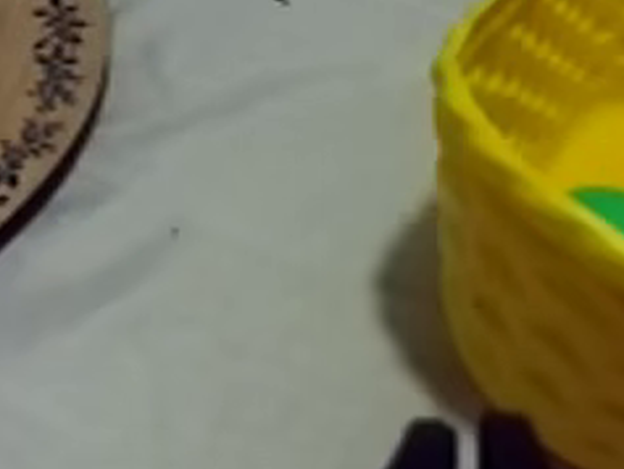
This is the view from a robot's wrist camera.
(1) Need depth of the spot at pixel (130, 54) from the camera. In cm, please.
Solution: Estimated at 41.5cm.
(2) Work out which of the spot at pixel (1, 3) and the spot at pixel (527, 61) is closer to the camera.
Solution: The spot at pixel (527, 61) is closer.
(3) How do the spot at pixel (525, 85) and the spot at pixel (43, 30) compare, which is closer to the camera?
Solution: The spot at pixel (525, 85) is the nearer one.
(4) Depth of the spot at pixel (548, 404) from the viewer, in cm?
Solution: Depth: 28.0cm.
